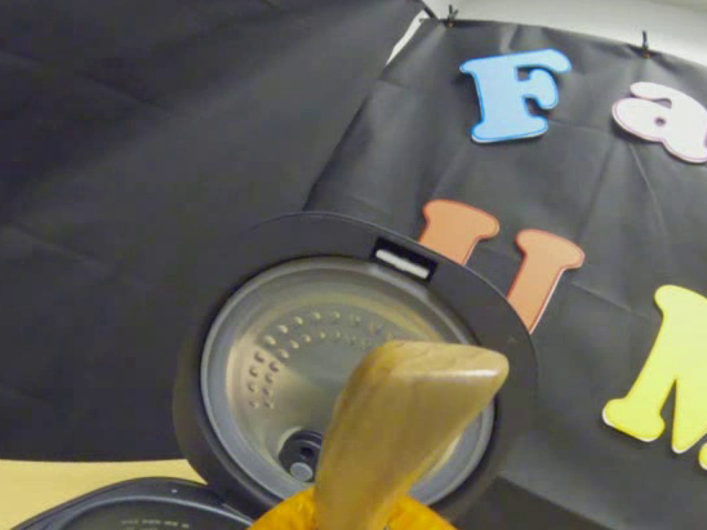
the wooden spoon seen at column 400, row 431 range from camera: 3 in
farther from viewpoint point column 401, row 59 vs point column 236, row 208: point column 401, row 59
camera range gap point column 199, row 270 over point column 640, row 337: 8 in
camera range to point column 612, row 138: 28 in
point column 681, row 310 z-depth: 21 in
